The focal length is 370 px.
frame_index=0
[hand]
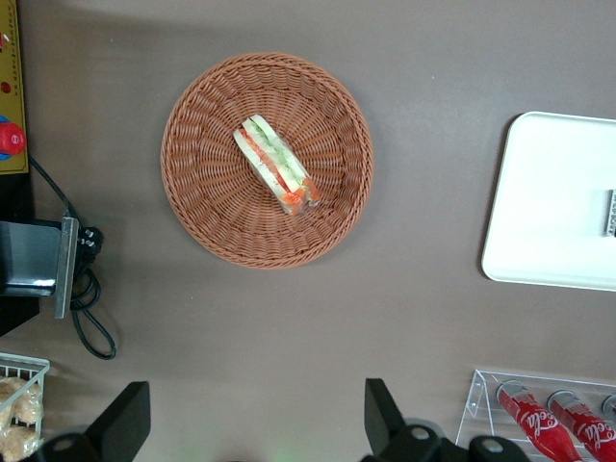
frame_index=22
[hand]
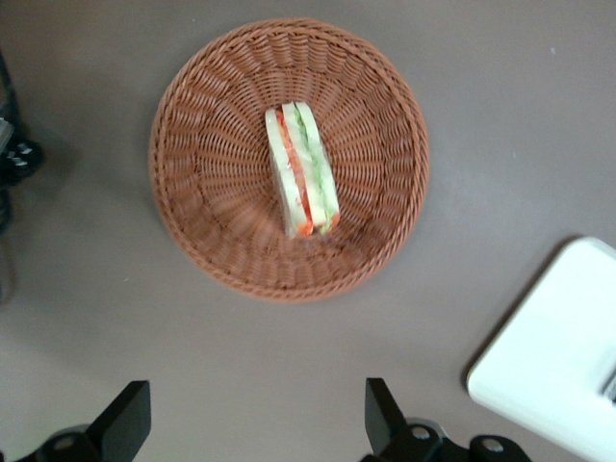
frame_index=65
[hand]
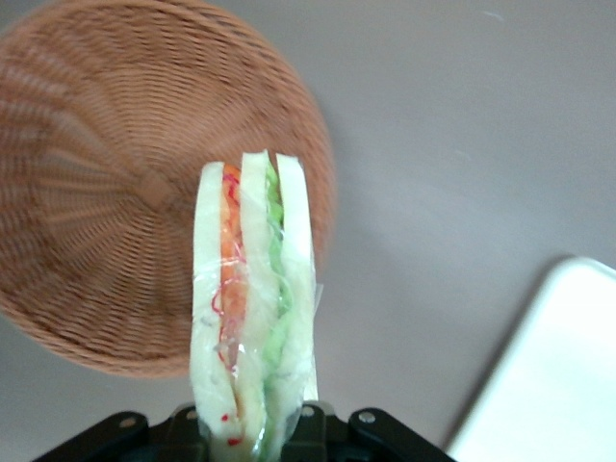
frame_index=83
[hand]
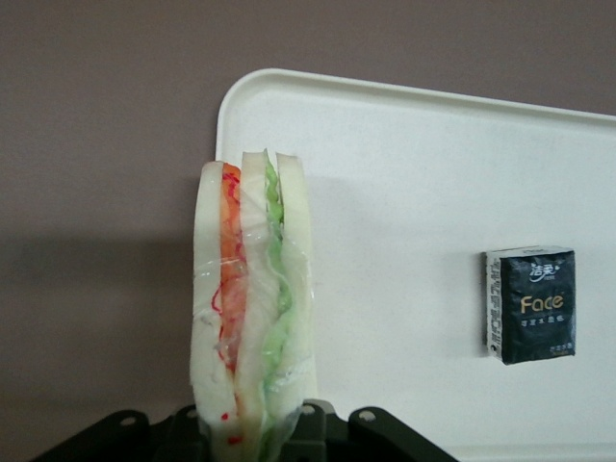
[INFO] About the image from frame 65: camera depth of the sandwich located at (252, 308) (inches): 5
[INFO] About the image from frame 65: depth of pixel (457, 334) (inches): 14
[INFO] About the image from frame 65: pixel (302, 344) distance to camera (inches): 5
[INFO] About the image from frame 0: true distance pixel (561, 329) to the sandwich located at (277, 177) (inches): 22
